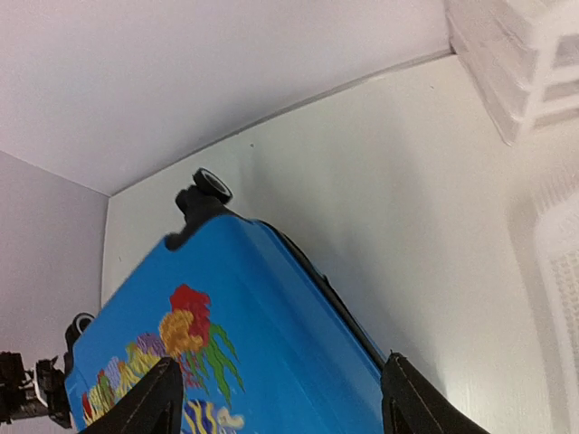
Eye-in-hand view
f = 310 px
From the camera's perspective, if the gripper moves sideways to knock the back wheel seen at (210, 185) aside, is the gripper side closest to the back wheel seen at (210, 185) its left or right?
Left
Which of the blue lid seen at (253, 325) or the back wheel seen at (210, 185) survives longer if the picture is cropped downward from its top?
The blue lid
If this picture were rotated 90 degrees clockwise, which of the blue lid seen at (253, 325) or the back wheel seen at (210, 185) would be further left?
The blue lid
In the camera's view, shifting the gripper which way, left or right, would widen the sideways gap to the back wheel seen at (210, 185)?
Right
